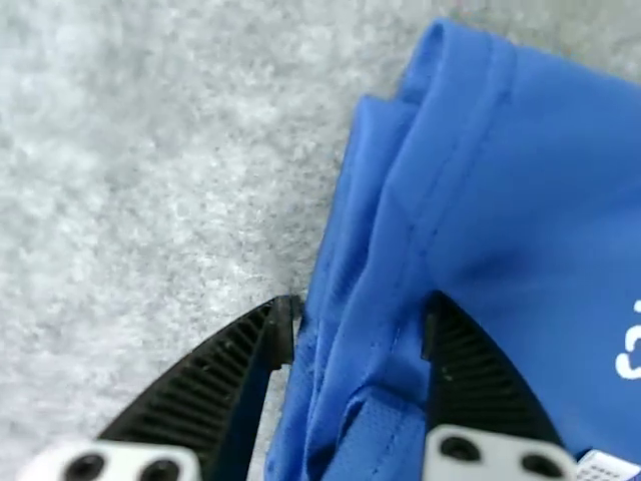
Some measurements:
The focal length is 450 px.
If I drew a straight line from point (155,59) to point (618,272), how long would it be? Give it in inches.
4.9 inches
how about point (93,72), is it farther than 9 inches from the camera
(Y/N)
N
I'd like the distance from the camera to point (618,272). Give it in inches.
4.6 inches
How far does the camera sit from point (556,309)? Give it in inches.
4.8 inches
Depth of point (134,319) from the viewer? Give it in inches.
5.0 inches
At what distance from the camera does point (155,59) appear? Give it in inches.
4.0 inches
